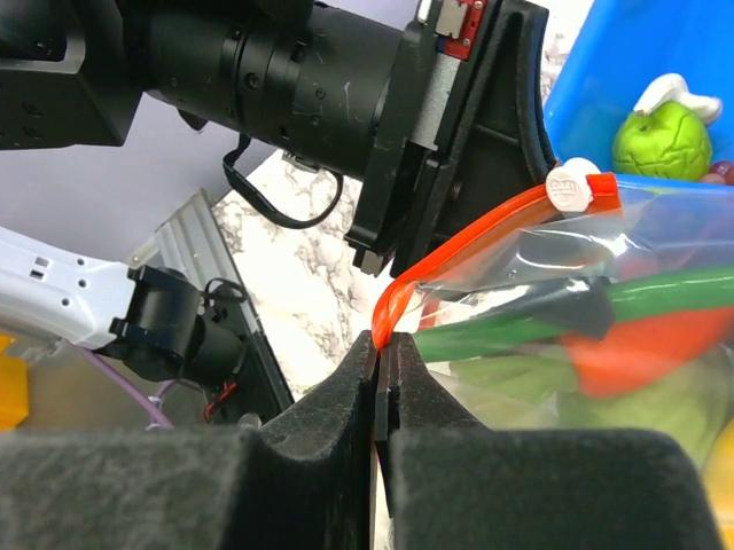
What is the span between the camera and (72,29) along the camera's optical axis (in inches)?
6.84

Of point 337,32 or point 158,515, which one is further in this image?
point 337,32

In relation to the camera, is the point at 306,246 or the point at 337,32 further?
the point at 306,246

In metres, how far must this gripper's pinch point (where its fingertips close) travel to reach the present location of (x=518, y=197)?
0.06

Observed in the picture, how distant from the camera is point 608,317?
0.493 ft

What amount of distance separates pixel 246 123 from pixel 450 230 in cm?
8.5

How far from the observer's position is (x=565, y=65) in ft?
1.06

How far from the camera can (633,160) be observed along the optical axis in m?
0.34

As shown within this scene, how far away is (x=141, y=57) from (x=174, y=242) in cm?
54.6

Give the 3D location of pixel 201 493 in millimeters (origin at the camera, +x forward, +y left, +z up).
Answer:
(32, 10, -14)

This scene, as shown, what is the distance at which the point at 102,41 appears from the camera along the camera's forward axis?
179 mm

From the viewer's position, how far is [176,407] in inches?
21.86

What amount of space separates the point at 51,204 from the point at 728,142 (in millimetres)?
733

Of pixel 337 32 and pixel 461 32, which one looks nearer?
pixel 461 32

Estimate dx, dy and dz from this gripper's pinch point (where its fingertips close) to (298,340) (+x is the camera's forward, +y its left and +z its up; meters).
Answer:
(0.360, 0.073, -0.047)

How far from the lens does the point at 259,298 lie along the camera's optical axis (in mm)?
568

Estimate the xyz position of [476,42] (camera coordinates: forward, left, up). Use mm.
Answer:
(139, -31, 66)

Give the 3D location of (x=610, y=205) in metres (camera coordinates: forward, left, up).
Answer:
(0.152, -0.078, 0.022)

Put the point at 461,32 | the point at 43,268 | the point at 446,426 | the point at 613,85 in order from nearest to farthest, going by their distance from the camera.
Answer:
the point at 446,426
the point at 461,32
the point at 613,85
the point at 43,268

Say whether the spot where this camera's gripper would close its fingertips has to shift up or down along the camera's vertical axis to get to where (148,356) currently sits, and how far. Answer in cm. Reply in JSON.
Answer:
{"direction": "down", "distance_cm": 5.1}

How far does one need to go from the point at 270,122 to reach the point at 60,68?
2.71 inches

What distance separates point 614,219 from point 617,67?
259 mm

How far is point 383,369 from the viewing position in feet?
0.37

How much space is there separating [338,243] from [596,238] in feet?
1.32

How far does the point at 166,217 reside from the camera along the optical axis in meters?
0.74

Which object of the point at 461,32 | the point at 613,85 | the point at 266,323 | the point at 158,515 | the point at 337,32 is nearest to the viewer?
the point at 158,515

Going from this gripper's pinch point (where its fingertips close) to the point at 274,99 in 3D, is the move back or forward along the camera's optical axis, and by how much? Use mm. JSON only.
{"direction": "forward", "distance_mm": 25}
